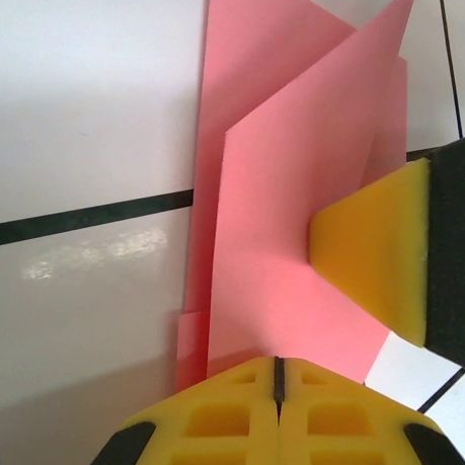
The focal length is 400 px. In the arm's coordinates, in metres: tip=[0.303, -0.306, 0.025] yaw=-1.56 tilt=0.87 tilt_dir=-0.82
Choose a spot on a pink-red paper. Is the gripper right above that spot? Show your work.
Pink-red paper: at (267, 34)
Spot straight below the gripper: (243, 366)
Error right in the picture ≈ 0.008 m
Error up in the picture ≈ 0.095 m
Picture right, in the arm's axes = (cos(yaw), sin(yaw)) = (cos(-1.56), sin(-1.56)) = (0.011, -1.000)
Picture up, in the arm's axes = (-sin(yaw), cos(yaw)) = (1.000, 0.011)
Move = error right × picture right + error up × picture up = 0.008 × (0.011, -1.000) + 0.095 × (1.000, 0.011) = (0.095, -0.007) m
Goal = tip + move = (0.303, -0.306) + (0.095, -0.007) = (0.398, -0.313) m
Distance to move = √(0.095² + (-0.007)²) = 0.095 m
Lined up (within 0.02 m)? 0.095 ≥ 0.02, so no
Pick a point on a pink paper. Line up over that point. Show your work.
Pink paper: at (299, 153)
Spot straight below the gripper: (243, 366)
Error right in the picture ≈ 0.018 m
Error up in the picture ≈ 0.060 m
Picture right, in the arm's axes = (cos(yaw), sin(yaw)) = (cos(-1.56), sin(-1.56)) = (0.011, -1.000)
Picture up, in the arm's axes = (-sin(yaw), cos(yaw)) = (1.000, 0.011)
Move = error right × picture right + error up × picture up = 0.018 × (0.011, -1.000) + 0.060 × (1.000, 0.011) = (0.060, -0.017) m
Goal = tip + move = (0.303, -0.306) + (0.060, -0.017) = (0.363, -0.323) m
Distance to move = √(0.060² + (-0.017)²) = 0.062 m
Lined up before the move (within 0.02 m)? 0.062 ≥ 0.02, so no
